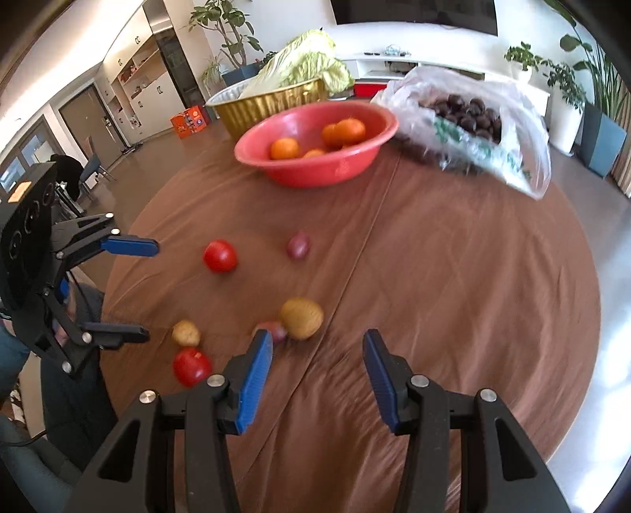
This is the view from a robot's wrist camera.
**Locate the brown-clothed table with one point.**
[454, 276]

**For this image, determine the depth of the red bowl at [316, 166]. Report lengths in centimeters. Roughly is fine. Don't use digits.**
twenty-one centimetres

**Is pixel [131, 163] farther from the camera than the gold basin, or is it the other way around?**
pixel [131, 163]

